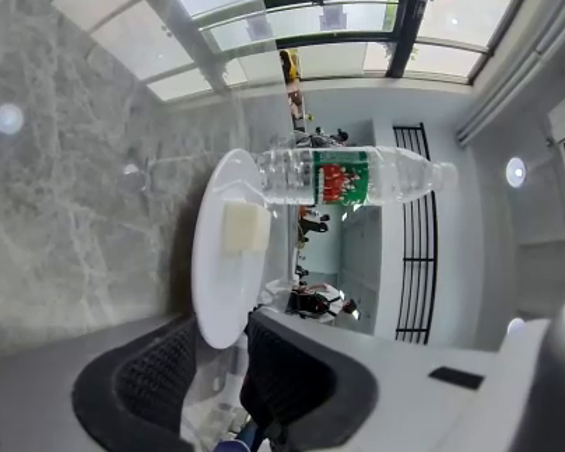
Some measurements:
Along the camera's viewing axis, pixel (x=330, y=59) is 344.4 centimeters out.
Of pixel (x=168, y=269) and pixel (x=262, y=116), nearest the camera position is pixel (x=168, y=269).
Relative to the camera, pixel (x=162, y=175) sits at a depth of 8.8 centimeters.
